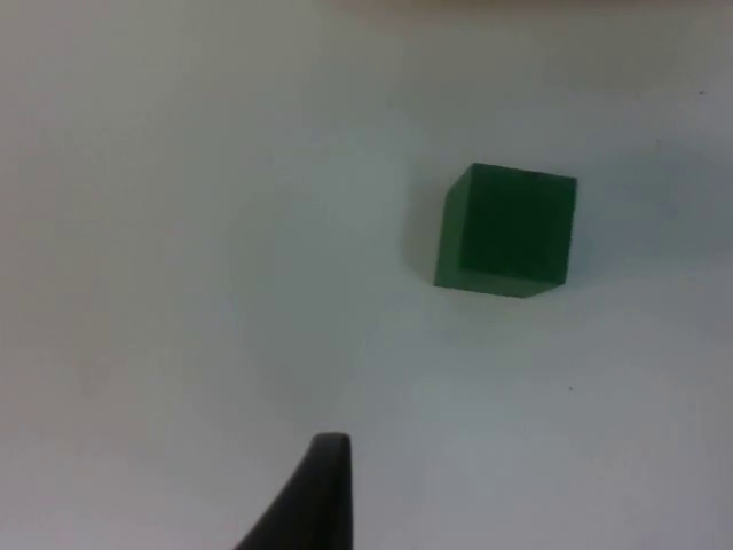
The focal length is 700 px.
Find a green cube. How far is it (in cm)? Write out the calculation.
Pixel: (507, 217)
Edges: (498, 293), (515, 169)
Span in the image = sqrt((515 - 498)^2 + (293 - 169)^2) = 125 px
Physical span ≈ 6.0 cm
Distance = focal length * physical span / span in the image = 700 * 6.0 / 125 = 33.6 cm
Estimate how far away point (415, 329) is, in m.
0.349
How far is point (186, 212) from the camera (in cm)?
34.6
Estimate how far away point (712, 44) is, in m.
0.393
